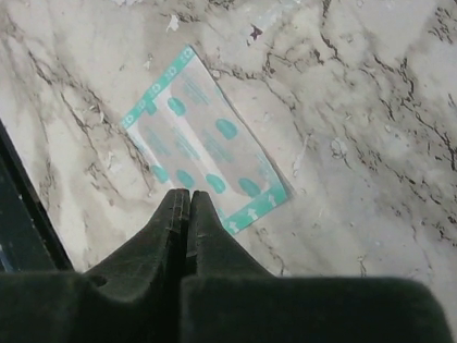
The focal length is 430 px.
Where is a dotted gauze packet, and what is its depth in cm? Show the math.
Location: (184, 125)
Edge pixels: (154, 84), (251, 224)
Apparent size = √((251 − 154)² + (224 − 84)²) = 170 px
Physical size ≈ 8.8 cm
Depth = focal length × physical size ÷ apparent size = 430 × 8.8 ÷ 170 = 22.3 cm
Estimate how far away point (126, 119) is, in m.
0.244
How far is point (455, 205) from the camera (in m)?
0.157
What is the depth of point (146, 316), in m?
0.049
